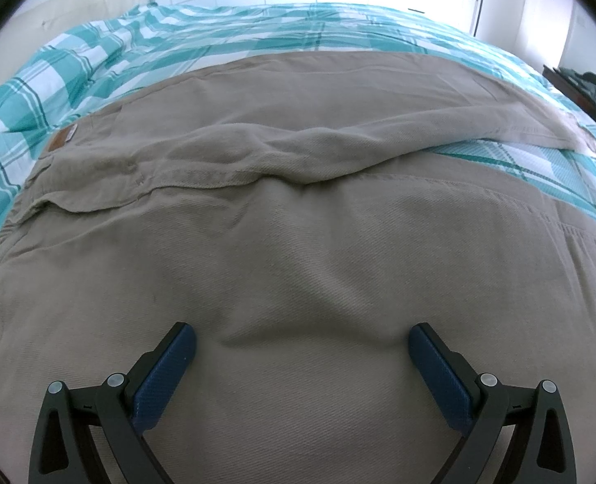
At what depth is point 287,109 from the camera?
173mm

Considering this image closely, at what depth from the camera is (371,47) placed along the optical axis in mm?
276

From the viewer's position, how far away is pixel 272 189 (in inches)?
4.55

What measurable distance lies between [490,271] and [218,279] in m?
0.119

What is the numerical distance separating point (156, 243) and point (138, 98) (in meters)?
0.251

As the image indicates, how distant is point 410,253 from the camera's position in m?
0.100

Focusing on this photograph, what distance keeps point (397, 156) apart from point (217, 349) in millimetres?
136

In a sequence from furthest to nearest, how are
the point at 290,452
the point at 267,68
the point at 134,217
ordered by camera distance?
the point at 267,68, the point at 134,217, the point at 290,452

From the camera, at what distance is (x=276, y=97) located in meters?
0.184

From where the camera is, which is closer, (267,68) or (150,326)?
(150,326)

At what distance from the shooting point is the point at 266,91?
192 mm

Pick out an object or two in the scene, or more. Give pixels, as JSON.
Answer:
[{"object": "brown label", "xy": [60, 138]}]

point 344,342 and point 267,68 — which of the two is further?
point 267,68

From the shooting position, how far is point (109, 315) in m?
0.085

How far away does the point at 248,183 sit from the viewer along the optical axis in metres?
0.119

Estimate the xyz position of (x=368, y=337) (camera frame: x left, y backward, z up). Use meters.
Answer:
(-0.024, -0.081, -0.033)

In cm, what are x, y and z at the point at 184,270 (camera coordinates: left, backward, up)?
(4.6, -9.4, -1.1)

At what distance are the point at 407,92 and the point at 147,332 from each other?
0.858 ft
